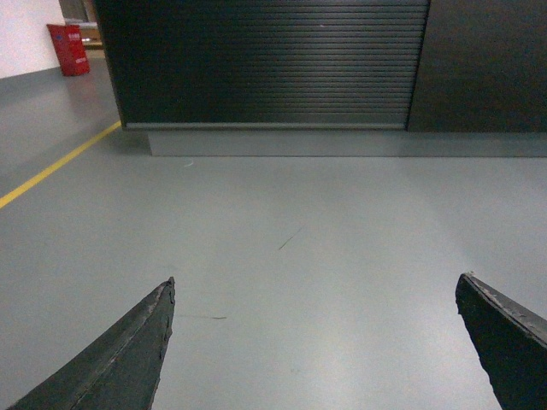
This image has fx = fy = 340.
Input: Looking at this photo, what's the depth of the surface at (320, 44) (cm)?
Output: Somewhere near 144.4 cm.
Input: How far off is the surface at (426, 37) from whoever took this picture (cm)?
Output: Around 138.9 cm.
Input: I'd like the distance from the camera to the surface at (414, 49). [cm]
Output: Depth: 142.5 cm.
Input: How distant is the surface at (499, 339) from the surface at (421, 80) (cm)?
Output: Estimated: 161.9 cm.
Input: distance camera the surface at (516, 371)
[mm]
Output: Somewhere near 75 mm.
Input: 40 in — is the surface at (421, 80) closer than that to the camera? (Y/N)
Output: N
